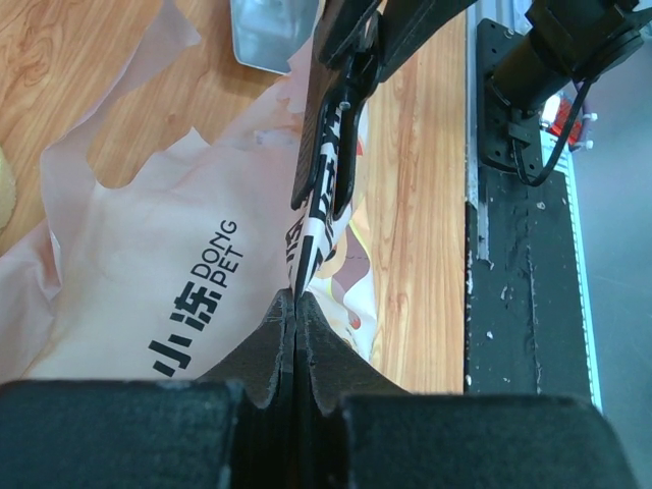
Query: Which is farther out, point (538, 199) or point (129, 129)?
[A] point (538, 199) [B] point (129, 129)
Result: A
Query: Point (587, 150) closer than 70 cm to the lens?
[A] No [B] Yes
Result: B
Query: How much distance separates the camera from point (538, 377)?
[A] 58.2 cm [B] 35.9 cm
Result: B
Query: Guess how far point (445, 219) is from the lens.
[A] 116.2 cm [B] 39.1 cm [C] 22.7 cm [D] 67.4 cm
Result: B
